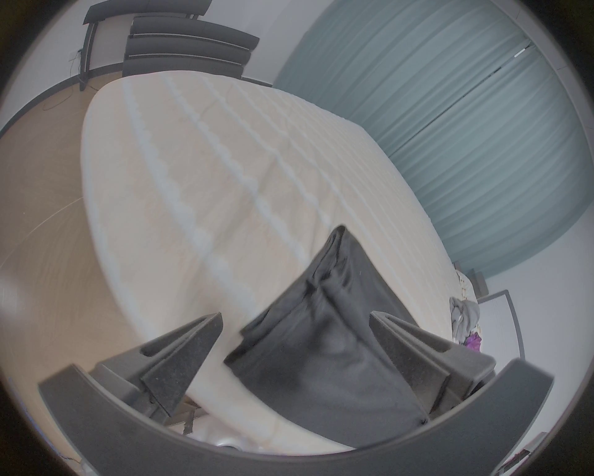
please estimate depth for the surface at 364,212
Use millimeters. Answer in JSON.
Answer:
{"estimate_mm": 312}
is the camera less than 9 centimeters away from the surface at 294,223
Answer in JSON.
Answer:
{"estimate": false}
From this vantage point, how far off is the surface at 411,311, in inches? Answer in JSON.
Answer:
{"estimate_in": 10.4}
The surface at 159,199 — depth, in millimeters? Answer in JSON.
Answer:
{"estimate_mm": 111}
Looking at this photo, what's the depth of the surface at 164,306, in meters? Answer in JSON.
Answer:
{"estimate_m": 0.089}
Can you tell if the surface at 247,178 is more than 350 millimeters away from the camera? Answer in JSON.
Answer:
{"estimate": false}
